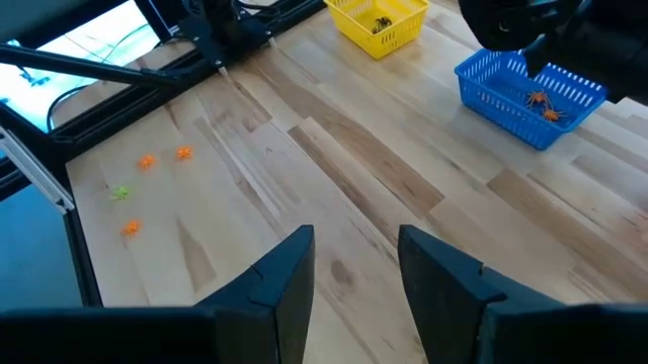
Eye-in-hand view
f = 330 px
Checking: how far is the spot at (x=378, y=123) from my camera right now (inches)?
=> around 18.5 in
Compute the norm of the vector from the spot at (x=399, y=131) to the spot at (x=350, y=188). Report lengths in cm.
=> around 11.0 cm
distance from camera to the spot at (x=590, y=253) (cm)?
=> around 33.0 cm
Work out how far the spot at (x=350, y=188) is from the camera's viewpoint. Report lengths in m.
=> around 0.422 m
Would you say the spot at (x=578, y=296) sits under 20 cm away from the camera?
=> nope
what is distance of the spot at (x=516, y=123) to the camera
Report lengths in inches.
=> around 15.6 in
